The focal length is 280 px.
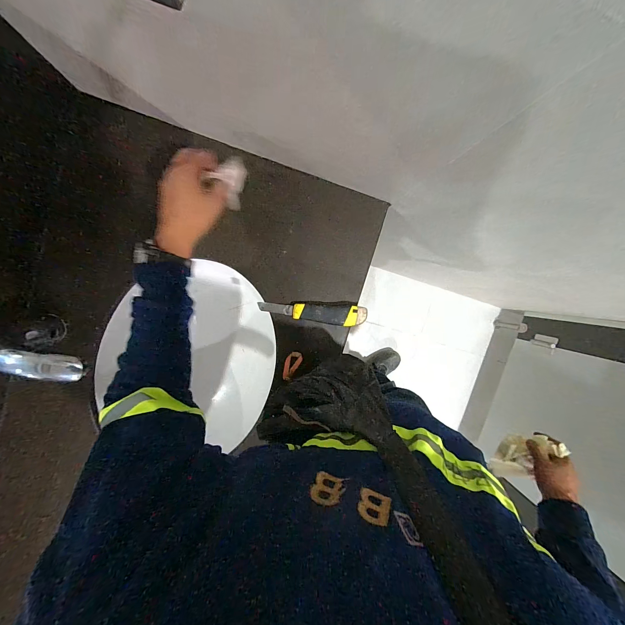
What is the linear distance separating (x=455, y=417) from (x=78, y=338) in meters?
1.690

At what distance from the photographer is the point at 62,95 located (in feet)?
1.444

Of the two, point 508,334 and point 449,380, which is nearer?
point 508,334

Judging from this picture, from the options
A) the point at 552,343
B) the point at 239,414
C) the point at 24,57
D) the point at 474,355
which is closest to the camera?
the point at 24,57

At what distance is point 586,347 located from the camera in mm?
1068

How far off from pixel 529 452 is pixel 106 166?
3.368ft

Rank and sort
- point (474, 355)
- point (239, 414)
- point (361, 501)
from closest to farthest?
1. point (361, 501)
2. point (239, 414)
3. point (474, 355)

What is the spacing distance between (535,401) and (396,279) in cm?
79.2

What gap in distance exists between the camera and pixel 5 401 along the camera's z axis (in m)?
0.485

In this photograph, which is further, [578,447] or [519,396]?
[519,396]

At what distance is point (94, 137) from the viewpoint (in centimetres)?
49.9

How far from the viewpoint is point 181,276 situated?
0.390 metres

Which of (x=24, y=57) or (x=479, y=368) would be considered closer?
(x=24, y=57)

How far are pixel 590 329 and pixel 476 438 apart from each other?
709 mm

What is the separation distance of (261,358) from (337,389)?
36.8 centimetres

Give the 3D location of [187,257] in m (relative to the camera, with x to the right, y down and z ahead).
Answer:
(-0.174, -0.076, 0.388)

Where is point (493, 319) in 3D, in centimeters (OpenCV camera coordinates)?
(99.9, 3.9, 153.9)

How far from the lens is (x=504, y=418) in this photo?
130.9cm

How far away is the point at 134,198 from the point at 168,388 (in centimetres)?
44.6

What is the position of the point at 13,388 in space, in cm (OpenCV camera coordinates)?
(-52.6, 13.3, 49.1)

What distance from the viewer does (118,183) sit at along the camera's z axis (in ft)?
1.853

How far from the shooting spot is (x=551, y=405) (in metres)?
1.134

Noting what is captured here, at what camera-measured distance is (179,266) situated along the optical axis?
38.5 cm
